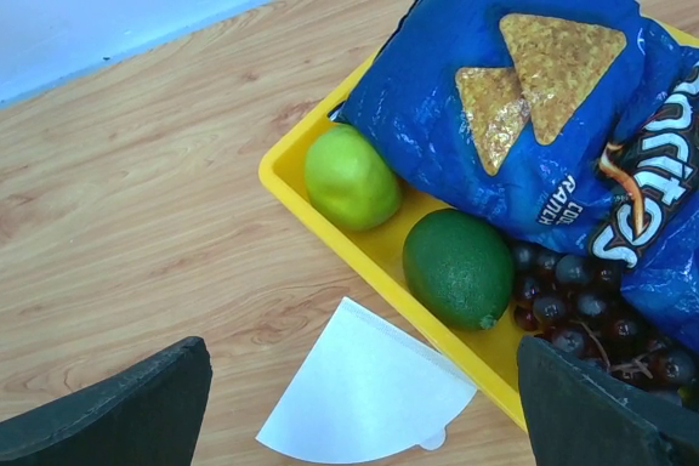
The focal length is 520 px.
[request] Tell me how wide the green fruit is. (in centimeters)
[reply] 7.1 centimeters
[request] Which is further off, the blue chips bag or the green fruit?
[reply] the green fruit
